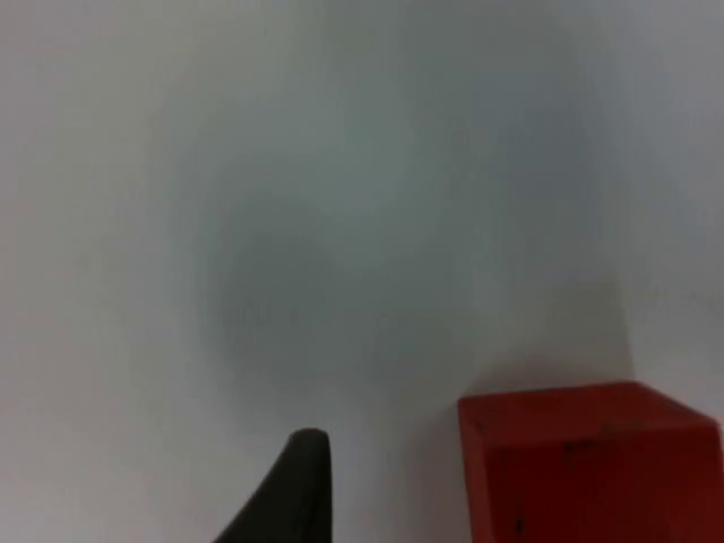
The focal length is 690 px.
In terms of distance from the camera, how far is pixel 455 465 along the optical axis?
0.19 metres

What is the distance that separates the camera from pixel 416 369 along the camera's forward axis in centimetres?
19.2

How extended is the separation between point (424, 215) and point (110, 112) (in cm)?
9.4

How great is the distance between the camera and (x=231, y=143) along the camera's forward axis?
0.645ft

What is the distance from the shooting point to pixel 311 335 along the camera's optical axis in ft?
0.64

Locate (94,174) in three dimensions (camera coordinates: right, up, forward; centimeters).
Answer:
(-7.6, 3.3, 19.8)

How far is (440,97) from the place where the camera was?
7.66 inches

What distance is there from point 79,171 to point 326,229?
7.2cm

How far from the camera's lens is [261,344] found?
19.4cm

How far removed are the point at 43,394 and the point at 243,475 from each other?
61mm

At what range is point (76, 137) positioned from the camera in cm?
19.9

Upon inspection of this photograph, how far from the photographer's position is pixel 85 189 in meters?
0.20

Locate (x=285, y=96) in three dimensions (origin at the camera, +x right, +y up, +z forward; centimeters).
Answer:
(-2.1, 5.5, 19.6)

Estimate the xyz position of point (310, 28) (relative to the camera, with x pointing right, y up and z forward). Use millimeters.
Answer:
(-14, 75, 197)

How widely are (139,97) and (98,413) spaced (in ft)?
0.30

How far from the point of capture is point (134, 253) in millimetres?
196

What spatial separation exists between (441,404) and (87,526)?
10.5cm

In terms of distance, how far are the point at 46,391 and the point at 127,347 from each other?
0.084 feet
